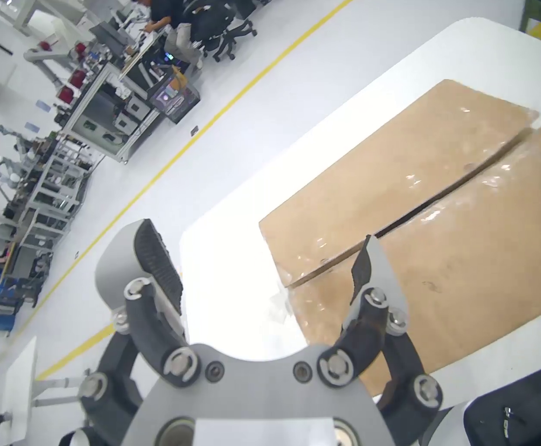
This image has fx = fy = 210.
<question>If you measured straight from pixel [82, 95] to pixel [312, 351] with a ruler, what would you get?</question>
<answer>357.7 centimeters.</answer>
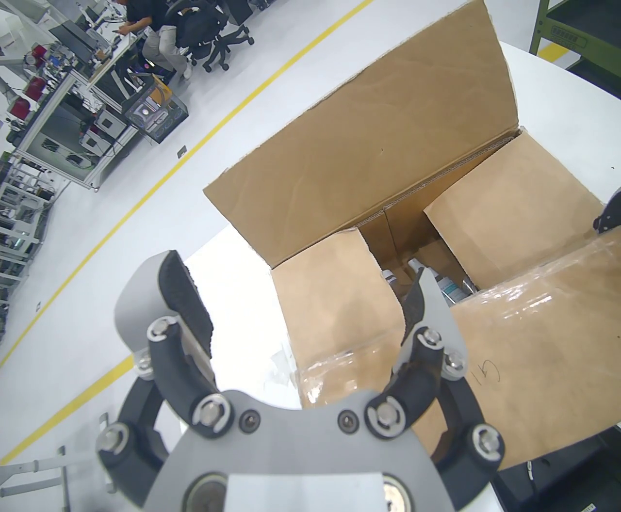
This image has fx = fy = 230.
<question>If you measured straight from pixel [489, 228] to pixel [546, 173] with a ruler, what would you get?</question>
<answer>6.6 centimeters.</answer>
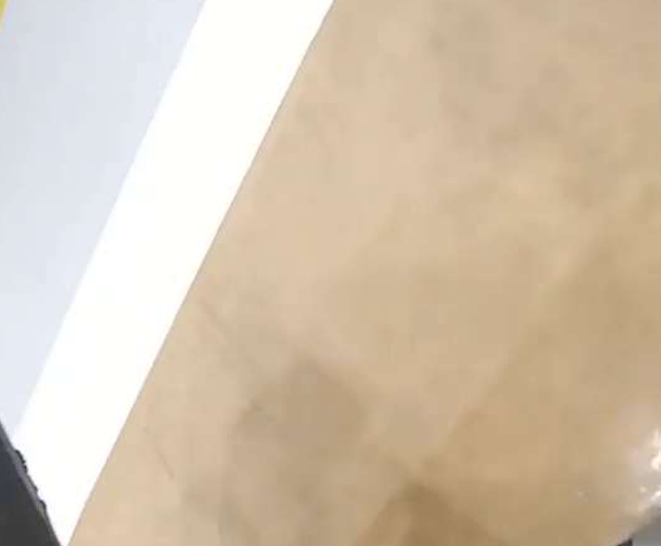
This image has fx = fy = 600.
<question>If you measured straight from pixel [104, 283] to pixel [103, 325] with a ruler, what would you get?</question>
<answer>3.3 centimeters.</answer>
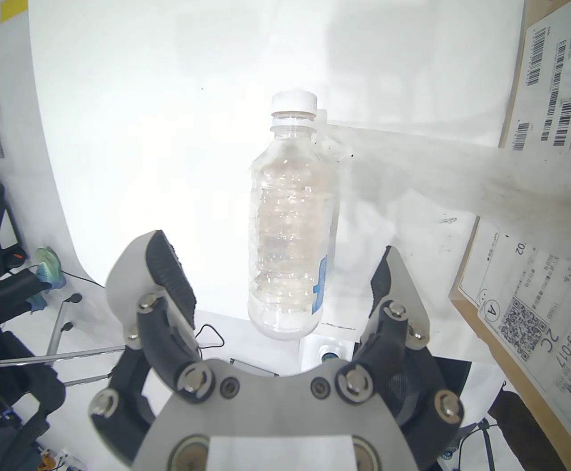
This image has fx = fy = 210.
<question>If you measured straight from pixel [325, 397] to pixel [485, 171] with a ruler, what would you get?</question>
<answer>19.8 centimeters.</answer>
